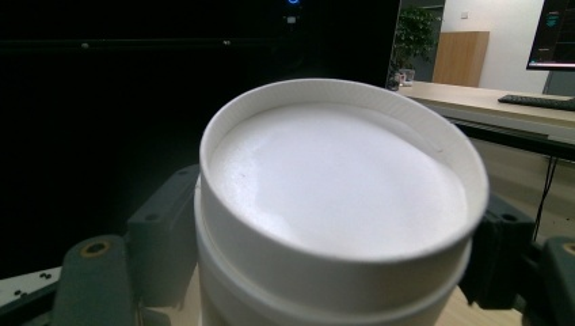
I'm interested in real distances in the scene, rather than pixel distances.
(1) Determine the distance from the spot at [381, 16] to the spot at [516, 86].
Solution: 125.3 inches
(2) Which one is deeper in the image, the spot at [326, 48] or the spot at [148, 45]?
Solution: the spot at [326, 48]
(3) Please tell me the depth of the spot at [144, 163] as seen from the camera.
Solution: 44.7 inches
(4) Ranking the spot at [381, 16] and the spot at [506, 30] by distance from the camera, which comes out farther?
Solution: the spot at [506, 30]
(5) Determine whether the spot at [572, 166] or the spot at [516, 86] is closer to the camera.
Solution: the spot at [572, 166]
